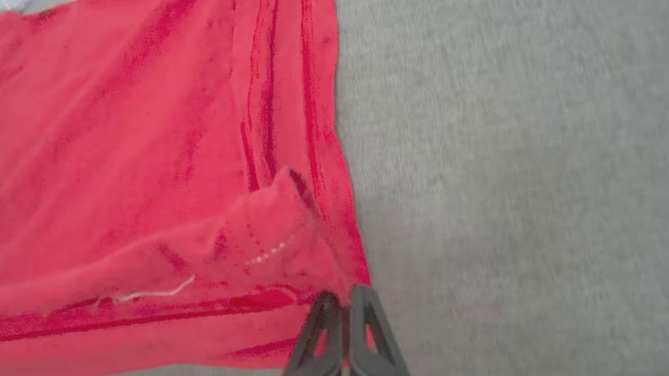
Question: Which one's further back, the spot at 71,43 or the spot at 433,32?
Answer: the spot at 71,43

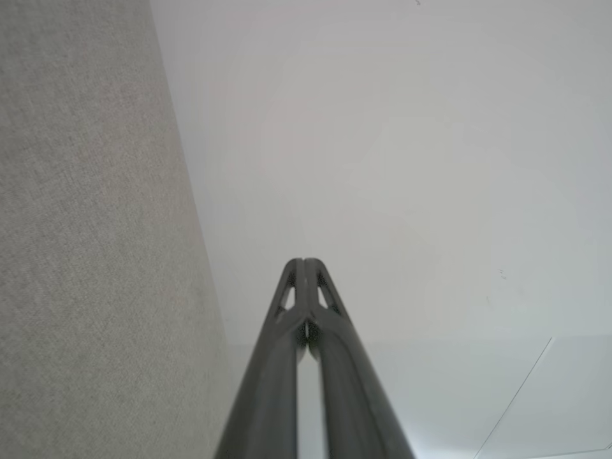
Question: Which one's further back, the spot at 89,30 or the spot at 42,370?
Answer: the spot at 89,30

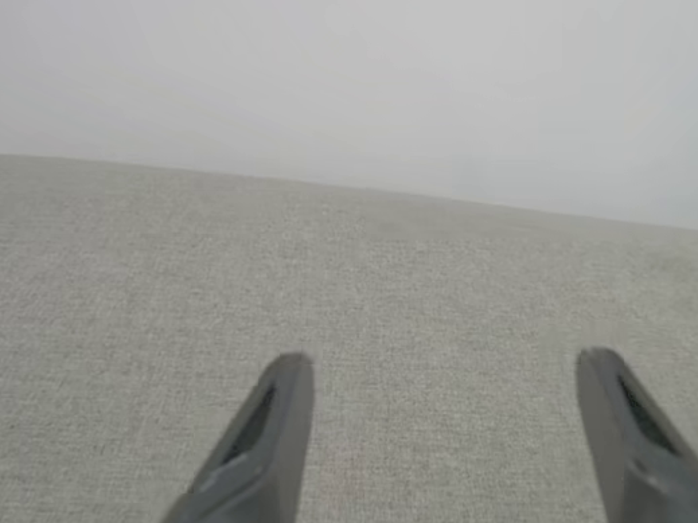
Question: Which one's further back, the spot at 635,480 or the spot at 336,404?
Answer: the spot at 336,404

